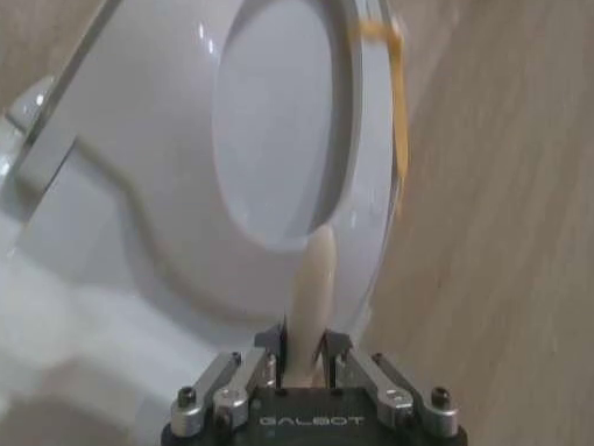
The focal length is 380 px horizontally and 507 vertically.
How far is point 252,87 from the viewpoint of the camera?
1.488 feet

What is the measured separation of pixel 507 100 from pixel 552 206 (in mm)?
255

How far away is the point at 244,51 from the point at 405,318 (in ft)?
1.799

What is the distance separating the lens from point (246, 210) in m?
0.453

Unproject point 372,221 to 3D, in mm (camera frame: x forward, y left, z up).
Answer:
(492, -96, 1)

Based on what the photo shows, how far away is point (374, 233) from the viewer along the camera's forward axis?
49.2cm

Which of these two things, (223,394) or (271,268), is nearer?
(223,394)

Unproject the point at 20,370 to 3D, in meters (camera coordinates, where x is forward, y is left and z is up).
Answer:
(0.264, 0.201, -0.081)

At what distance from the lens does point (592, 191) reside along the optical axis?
667 millimetres

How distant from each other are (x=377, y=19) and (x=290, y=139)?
0.188 meters

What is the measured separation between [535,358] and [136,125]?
640 mm

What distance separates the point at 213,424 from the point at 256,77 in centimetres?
38.4

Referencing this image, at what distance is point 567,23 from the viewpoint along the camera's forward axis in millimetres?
843

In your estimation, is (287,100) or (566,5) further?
(566,5)

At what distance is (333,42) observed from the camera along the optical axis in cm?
53.7

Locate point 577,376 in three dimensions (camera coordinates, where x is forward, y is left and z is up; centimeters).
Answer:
(56.6, -41.8, -17.3)

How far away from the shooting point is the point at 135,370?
1.060 ft

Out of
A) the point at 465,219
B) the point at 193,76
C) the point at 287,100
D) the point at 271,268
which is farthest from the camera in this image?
the point at 465,219

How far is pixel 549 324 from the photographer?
2.028ft

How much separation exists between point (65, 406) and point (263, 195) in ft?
0.884

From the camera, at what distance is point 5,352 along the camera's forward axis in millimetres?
260

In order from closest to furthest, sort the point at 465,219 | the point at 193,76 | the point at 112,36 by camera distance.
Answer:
1. the point at 112,36
2. the point at 193,76
3. the point at 465,219

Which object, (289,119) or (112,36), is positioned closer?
(112,36)
